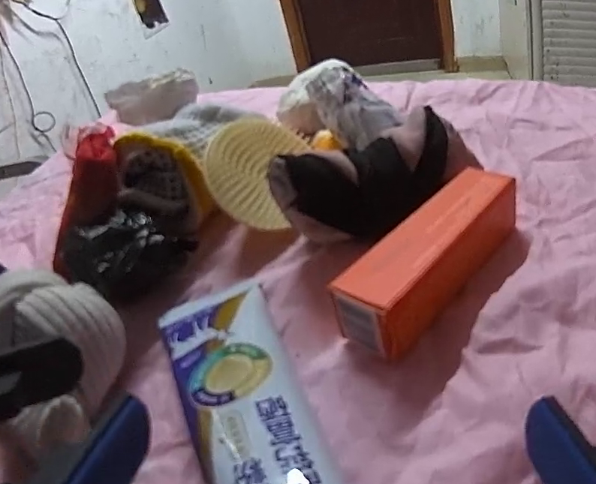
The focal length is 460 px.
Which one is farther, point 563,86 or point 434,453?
point 563,86

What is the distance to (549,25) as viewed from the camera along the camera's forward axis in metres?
1.544

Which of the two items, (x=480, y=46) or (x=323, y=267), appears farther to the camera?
(x=480, y=46)

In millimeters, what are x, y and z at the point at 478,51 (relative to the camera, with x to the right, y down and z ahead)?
(968, -1071, 2259)

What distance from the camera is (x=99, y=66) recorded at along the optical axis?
137.4cm

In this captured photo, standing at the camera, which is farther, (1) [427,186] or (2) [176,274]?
(2) [176,274]

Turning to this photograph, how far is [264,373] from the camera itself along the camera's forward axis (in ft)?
0.410

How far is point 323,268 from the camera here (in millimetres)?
187

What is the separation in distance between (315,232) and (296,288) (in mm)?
23

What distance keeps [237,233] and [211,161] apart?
39 mm

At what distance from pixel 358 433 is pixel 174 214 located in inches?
5.57

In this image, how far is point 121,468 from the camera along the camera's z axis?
0.089 metres

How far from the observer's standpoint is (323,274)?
0.184m

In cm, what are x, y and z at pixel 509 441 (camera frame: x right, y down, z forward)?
(5.8, 5.5, 10.9)

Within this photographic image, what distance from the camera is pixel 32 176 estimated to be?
390mm

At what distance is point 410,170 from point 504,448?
0.373ft

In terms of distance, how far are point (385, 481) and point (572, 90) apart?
28.1 centimetres

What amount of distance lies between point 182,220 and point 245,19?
2.530 metres

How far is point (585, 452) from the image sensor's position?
0.074 meters

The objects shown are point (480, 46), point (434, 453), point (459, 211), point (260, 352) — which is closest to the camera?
point (434, 453)

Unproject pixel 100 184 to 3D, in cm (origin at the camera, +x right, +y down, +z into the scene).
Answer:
(-8.4, -2.5, 18.3)

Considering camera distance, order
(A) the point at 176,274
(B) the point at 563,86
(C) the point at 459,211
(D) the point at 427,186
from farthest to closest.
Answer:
(B) the point at 563,86, (A) the point at 176,274, (D) the point at 427,186, (C) the point at 459,211

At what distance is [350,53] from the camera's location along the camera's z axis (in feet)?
8.119
